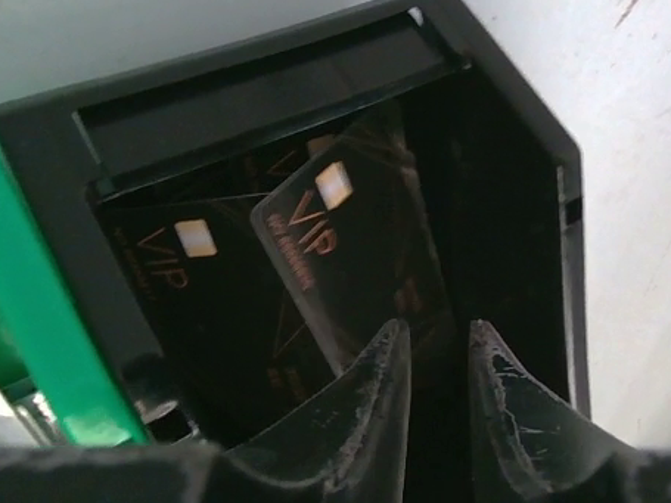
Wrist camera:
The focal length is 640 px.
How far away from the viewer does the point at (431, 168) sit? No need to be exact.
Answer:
It's roughly 20 centimeters from the lens.
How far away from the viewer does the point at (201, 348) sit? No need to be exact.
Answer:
It's roughly 19 centimeters from the lens.
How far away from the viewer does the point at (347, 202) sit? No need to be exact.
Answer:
It's roughly 19 centimeters from the lens.
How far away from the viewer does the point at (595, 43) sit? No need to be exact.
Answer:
It's roughly 25 centimeters from the lens.
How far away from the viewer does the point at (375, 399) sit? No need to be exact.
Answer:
It's roughly 10 centimeters from the lens.
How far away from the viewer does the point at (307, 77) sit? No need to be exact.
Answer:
It's roughly 16 centimeters from the lens.
